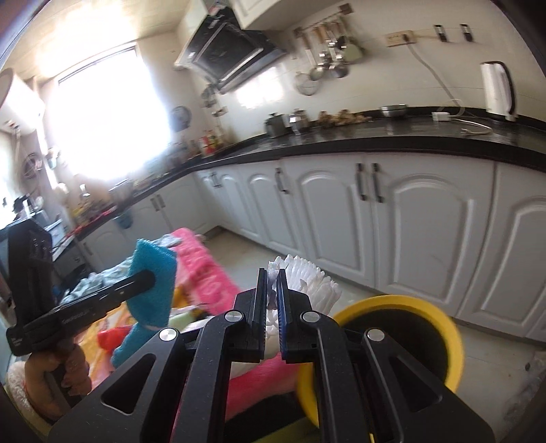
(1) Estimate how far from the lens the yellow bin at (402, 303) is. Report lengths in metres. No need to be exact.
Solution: 0.31 m
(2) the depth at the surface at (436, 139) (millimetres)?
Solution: 345 mm
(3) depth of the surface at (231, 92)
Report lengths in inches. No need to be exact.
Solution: 66 in
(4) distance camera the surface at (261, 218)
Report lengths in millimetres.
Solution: 1273 mm
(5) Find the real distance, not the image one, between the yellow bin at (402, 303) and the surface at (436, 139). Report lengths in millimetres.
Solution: 374 mm
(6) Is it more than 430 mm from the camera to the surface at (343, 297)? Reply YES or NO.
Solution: YES
